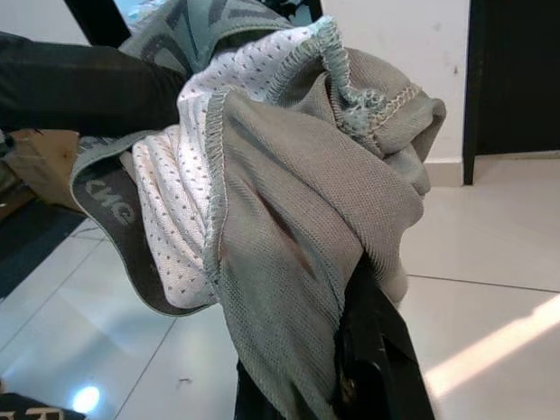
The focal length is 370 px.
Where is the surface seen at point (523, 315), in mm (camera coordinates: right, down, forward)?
(516, 224, 781)

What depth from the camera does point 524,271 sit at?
82.7 centimetres

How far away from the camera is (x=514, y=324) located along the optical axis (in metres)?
0.775

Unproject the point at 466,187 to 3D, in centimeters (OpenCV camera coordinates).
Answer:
(50.7, -6.1, 99.6)

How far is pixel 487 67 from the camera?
34.87 inches

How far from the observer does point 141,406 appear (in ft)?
2.859

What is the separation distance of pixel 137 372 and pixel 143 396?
63mm

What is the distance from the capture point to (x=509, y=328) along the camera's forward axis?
77.3 centimetres

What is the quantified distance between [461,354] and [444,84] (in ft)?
1.992

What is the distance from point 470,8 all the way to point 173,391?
1086 mm

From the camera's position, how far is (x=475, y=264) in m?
0.861

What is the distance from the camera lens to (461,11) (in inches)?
31.07

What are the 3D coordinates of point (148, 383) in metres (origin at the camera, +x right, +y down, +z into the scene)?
(-0.319, 0.421, 0.899)

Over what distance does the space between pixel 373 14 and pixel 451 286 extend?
648 mm

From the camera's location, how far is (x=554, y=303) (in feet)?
2.560

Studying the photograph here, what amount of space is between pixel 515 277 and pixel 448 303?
0.526 ft

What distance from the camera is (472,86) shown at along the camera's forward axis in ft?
2.801

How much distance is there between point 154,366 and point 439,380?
2.166ft
